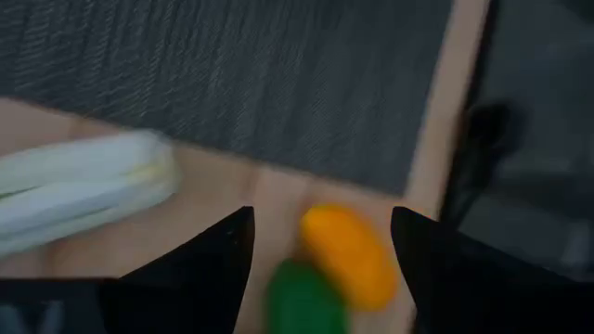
Please report the left/right offset of the yellow-orange pepper from the gripper. Measure in mm. Return JSON. Positive means left. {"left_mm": -29}
Along the approach axis only, how far from the fingertips to the yellow-orange pepper? Measure in mm. Return JSON. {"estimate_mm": 112}
In the wrist image, what vertical offset does the yellow-orange pepper have from the end effector's pointing axis? Measure in mm. Return JSON. Positive means up. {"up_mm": -90}
